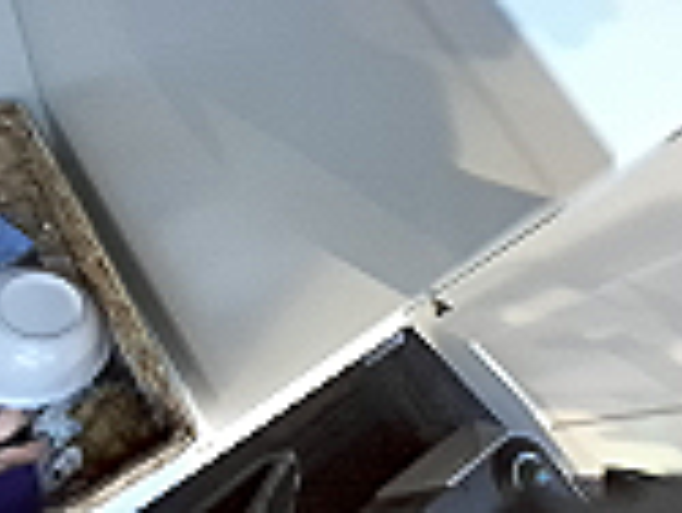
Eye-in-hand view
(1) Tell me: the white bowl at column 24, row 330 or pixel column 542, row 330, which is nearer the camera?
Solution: Going with the white bowl at column 24, row 330.
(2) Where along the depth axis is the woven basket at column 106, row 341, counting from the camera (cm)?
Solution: About 64.0 cm from the camera.
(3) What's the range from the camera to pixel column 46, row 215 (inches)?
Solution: It's 27.2 in away.
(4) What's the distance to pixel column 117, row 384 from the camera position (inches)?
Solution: It's 24.5 in away.
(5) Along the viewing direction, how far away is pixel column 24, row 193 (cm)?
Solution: 70.6 cm.
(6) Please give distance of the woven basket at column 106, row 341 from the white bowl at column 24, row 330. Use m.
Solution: approx 0.095 m
